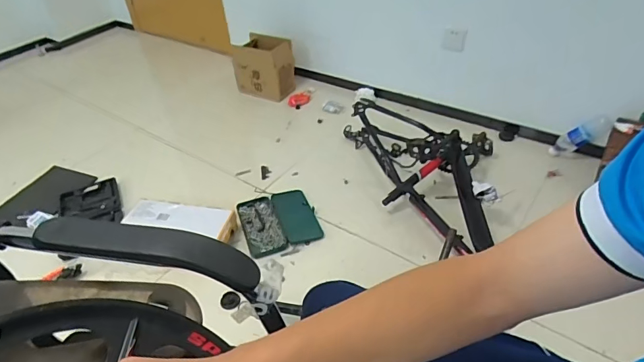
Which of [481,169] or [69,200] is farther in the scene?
[481,169]

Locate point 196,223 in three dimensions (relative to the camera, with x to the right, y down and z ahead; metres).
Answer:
(-0.415, 0.142, 1.383)

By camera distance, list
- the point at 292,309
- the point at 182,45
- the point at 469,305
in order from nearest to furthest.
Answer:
the point at 469,305
the point at 292,309
the point at 182,45

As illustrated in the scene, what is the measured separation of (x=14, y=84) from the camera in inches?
72.89

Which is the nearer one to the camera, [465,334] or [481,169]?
[465,334]

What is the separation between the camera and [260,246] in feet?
4.346

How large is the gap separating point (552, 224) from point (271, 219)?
1.132 metres

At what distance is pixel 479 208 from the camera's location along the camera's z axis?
1326 mm

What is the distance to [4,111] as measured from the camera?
1.867 metres

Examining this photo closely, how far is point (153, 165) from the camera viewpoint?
1.670m

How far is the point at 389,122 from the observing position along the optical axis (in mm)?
1575

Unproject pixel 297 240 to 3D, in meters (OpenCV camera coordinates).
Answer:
(-0.077, 0.187, 1.330)

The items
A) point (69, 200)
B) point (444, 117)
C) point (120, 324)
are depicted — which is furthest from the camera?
point (444, 117)

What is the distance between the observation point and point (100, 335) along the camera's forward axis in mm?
457

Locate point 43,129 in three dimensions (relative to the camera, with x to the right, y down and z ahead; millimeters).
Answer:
(-1347, -248, 1982)

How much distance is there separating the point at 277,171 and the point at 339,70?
0.616m

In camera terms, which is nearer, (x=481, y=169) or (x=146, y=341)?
(x=146, y=341)

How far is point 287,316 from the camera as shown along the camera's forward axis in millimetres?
1082

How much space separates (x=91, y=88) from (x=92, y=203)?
764 mm

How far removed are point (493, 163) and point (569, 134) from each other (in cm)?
28.2

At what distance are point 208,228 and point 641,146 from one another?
126.4 centimetres

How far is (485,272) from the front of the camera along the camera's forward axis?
1.145 ft

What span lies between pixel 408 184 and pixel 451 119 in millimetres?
555
